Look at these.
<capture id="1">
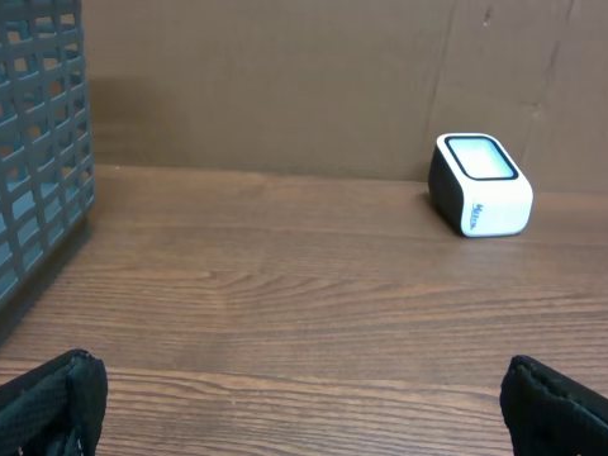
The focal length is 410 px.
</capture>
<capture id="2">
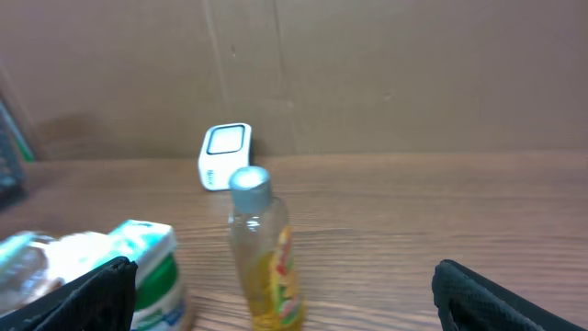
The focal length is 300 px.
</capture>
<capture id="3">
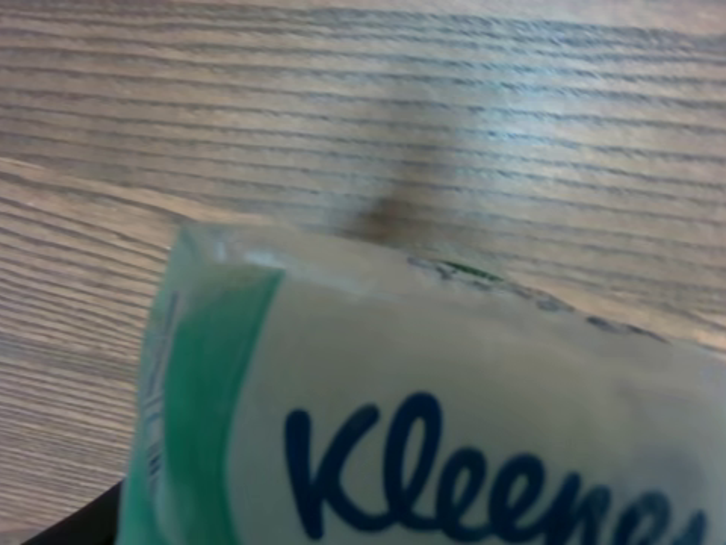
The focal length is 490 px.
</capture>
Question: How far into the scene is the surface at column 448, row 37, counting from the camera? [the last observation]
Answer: 17.4 cm.

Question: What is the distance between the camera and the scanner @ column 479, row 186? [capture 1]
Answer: 46.9 cm.

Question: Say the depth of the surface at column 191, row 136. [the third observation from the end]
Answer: 62.2 cm.

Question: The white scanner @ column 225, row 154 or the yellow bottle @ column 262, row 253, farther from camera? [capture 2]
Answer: The white scanner.

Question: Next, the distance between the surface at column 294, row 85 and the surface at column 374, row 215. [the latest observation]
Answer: 5.6 cm.

